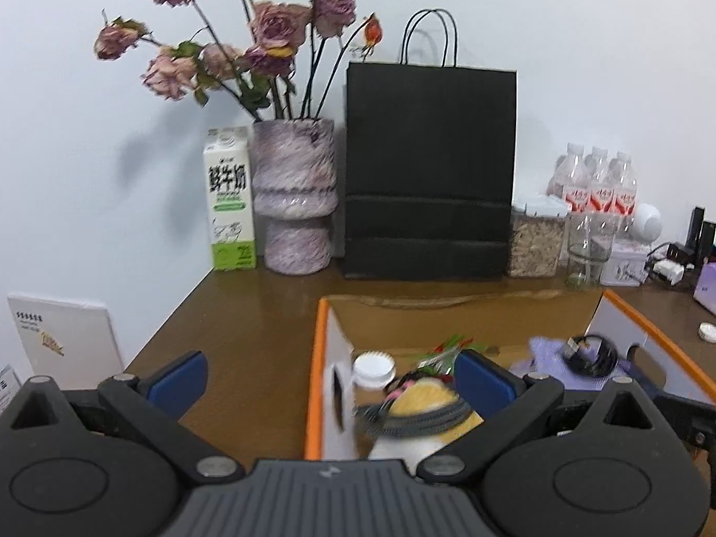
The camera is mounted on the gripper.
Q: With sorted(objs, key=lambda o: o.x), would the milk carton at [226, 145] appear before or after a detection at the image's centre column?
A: Before.
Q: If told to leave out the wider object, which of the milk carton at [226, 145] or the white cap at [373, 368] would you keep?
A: The white cap.
